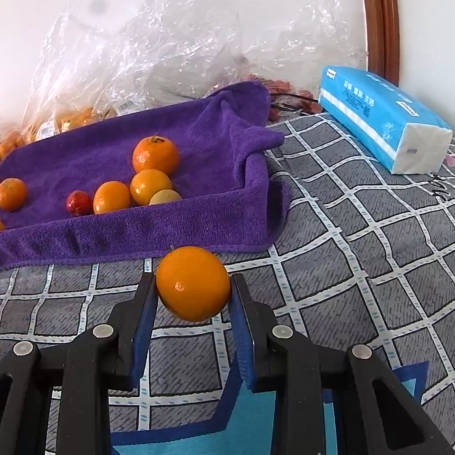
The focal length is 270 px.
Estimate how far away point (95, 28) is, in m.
0.323
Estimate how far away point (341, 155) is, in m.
0.215
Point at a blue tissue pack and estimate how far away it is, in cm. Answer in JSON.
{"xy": [399, 129], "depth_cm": 16.6}
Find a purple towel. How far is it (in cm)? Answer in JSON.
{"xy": [230, 208], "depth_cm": 16.3}
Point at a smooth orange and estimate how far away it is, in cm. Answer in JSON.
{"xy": [193, 284], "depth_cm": 10.2}
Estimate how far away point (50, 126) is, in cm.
39.5
